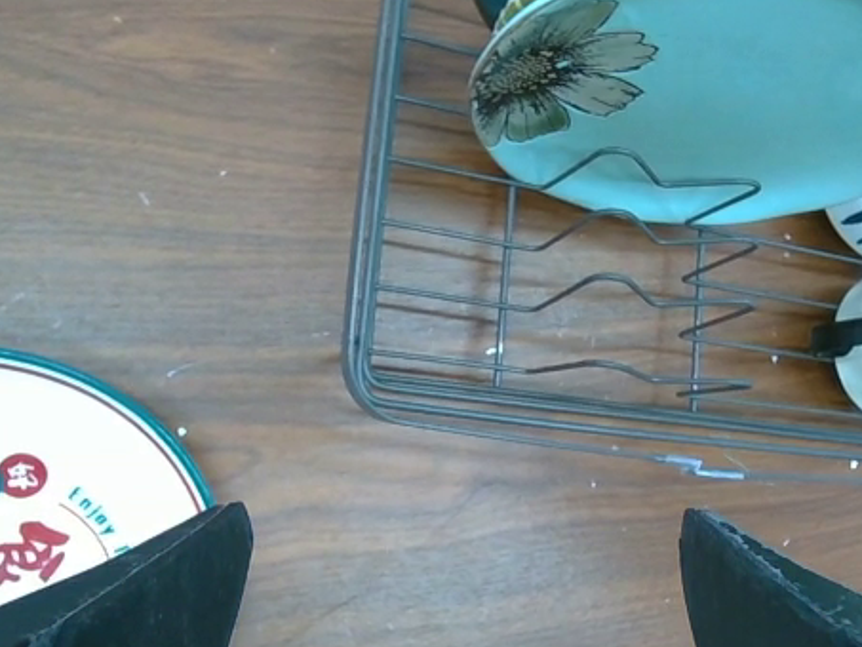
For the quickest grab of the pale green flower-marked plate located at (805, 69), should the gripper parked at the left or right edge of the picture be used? Right
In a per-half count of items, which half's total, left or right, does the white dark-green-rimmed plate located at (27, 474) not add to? Right
